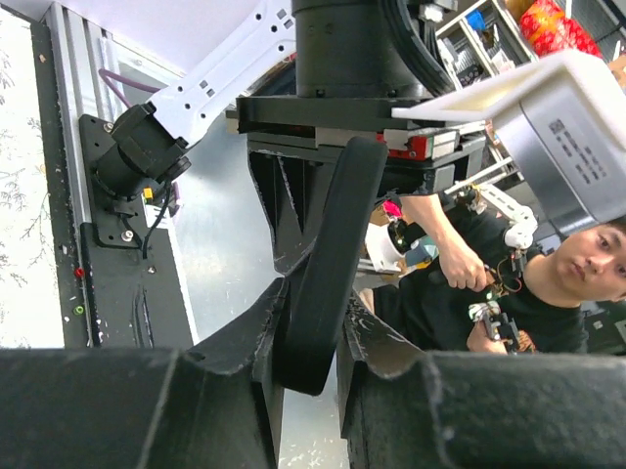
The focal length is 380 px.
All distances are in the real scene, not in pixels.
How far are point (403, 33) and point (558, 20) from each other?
3.852 meters

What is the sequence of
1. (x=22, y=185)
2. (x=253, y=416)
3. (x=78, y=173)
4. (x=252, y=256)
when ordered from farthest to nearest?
(x=252, y=256) > (x=78, y=173) > (x=22, y=185) > (x=253, y=416)

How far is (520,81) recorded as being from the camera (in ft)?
0.332

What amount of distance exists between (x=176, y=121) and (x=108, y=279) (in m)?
0.202

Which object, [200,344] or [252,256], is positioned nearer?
[200,344]

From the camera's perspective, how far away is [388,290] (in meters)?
1.158

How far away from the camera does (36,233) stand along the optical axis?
1.336 feet

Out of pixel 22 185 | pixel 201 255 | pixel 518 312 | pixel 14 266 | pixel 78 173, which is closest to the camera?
pixel 14 266

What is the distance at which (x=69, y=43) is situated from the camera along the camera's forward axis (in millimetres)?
562

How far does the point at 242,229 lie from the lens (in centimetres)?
69.7

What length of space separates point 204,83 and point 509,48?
4.022m

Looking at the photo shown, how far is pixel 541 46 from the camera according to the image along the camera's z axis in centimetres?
308.4

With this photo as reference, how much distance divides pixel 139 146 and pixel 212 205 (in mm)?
240

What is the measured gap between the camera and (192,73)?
39.4 centimetres

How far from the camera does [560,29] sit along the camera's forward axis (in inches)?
118.88

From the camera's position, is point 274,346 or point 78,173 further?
point 78,173

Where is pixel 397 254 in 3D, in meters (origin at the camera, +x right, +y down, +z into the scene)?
(0.236, 0.047, 1.085)

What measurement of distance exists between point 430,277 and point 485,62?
11.034 ft

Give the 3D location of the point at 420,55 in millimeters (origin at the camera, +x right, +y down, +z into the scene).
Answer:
(38, -67, 138)

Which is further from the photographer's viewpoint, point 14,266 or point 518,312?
point 518,312

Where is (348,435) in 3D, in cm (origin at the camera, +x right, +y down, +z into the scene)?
(0.7, 4.2, 8.1)

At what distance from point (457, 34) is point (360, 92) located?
14.800 feet

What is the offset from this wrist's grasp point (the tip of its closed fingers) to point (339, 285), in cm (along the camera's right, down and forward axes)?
(0.8, -0.7, -5.3)

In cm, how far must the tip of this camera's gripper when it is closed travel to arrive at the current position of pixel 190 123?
33.0

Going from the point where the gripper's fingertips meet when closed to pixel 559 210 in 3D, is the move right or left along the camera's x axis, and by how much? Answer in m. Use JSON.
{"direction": "right", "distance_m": 0.072}

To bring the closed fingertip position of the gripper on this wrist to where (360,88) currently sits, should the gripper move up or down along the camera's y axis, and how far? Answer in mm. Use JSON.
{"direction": "up", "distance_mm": 76}

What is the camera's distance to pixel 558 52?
3.75 inches
